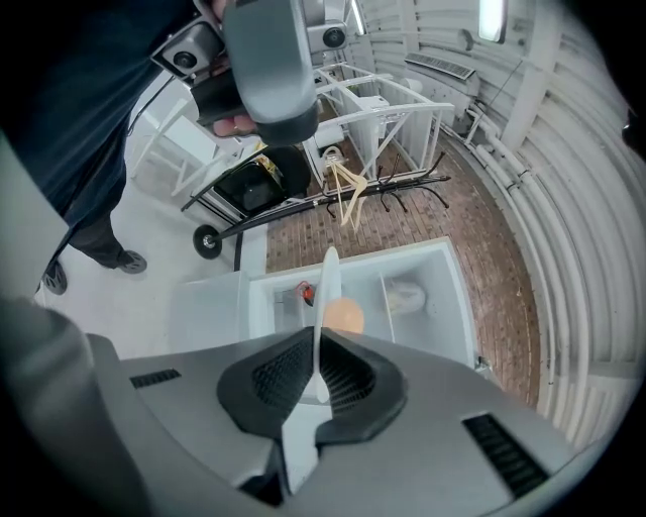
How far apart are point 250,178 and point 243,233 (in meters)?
0.74

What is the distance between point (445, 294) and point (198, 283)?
111.4 centimetres

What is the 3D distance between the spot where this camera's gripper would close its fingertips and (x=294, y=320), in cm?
61.3

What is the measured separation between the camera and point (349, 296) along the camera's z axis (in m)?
0.92

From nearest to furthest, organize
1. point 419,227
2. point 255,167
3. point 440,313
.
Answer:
point 440,313 < point 255,167 < point 419,227

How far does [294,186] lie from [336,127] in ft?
2.02

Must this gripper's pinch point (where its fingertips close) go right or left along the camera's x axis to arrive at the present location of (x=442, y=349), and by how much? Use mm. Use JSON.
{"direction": "right", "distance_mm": 508}

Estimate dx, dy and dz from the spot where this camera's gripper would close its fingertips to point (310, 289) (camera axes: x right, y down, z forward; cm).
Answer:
(-4.8, 9.7, 54.7)

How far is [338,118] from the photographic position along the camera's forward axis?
69.5 centimetres

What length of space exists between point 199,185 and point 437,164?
151.1 centimetres

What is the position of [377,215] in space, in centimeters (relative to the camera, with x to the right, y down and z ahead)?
(43.9, -31.9, 118.2)

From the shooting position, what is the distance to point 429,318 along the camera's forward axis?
61.2 centimetres

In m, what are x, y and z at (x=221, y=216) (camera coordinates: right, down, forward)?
(-0.886, -0.334, 1.174)

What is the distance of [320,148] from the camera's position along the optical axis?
1.17 m

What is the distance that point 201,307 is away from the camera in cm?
59.2

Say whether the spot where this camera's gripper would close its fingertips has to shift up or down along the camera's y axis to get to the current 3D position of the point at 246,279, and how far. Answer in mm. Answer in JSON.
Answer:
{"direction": "down", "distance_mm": 54}

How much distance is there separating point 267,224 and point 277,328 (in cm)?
112.3

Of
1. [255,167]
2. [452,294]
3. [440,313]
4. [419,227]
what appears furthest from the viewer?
[419,227]

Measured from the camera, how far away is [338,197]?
833 millimetres

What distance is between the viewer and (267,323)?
2.043 feet

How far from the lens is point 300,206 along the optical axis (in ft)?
3.00

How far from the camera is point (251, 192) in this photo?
40.20 inches

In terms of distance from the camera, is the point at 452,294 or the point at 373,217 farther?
the point at 373,217

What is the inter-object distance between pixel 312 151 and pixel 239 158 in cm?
50.3

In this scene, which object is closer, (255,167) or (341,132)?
(255,167)

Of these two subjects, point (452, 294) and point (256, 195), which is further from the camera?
point (256, 195)

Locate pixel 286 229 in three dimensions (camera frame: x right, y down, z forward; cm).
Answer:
(-34.7, -23.7, 140.7)
